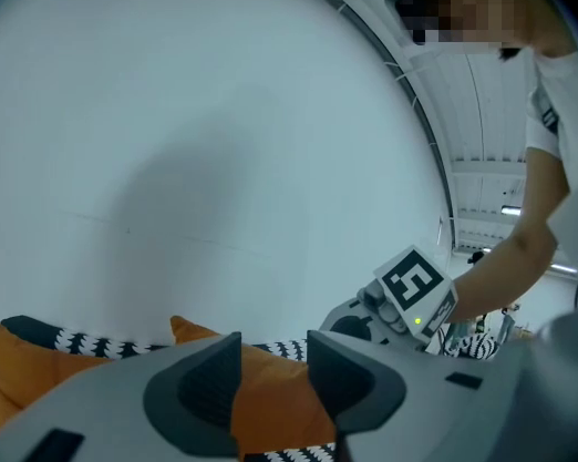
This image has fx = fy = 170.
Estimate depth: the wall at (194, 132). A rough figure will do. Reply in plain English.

It's about 35 cm away.

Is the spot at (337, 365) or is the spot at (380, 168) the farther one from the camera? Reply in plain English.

The spot at (380, 168).

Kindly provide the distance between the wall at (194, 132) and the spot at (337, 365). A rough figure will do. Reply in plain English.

Around 49 cm.

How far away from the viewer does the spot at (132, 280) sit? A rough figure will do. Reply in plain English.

Roughly 28 cm.

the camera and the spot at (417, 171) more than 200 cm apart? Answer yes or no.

no

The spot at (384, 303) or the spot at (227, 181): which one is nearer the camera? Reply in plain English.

The spot at (384, 303) is the nearer one.

